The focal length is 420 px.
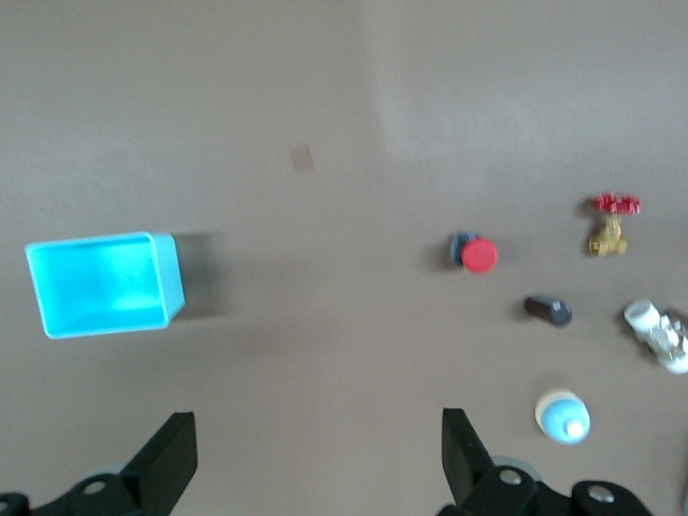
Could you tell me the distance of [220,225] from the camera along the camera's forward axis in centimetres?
52.3

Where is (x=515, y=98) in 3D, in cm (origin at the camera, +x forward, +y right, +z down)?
(49.5, 20.1, -19.7)

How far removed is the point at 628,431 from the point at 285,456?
47.4 centimetres

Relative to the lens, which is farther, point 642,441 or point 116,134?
point 642,441

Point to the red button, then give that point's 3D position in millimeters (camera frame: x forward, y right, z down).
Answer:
(477, 255), at (453, 142, -8)

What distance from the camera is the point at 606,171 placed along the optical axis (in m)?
0.509

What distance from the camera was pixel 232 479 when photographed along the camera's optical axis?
585mm

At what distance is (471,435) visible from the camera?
0.127 metres

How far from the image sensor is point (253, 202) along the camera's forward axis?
1.701 ft

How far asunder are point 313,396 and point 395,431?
12.3 centimetres

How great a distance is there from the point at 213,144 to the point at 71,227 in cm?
21.3

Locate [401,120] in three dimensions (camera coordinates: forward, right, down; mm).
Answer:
(501, 65, -171)

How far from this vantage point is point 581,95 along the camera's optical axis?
0.494m

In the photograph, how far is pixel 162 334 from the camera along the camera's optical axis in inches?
21.61

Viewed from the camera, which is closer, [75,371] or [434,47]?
[434,47]

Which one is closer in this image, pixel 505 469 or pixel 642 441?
pixel 505 469

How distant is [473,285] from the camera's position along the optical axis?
53.5 centimetres

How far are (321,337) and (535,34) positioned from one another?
17.65 inches
